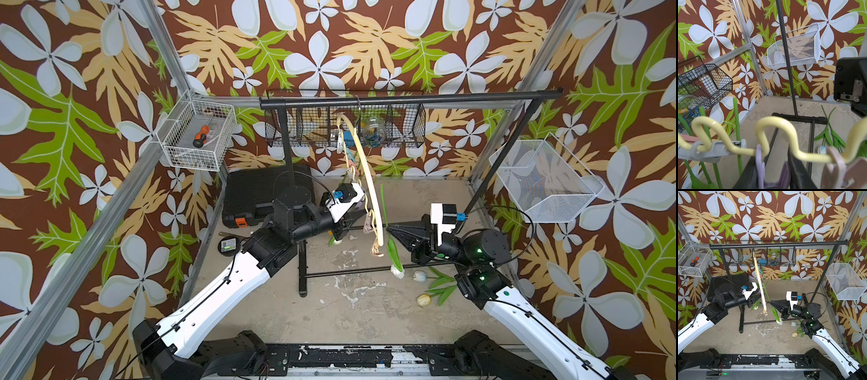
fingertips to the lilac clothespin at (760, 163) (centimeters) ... 2.4
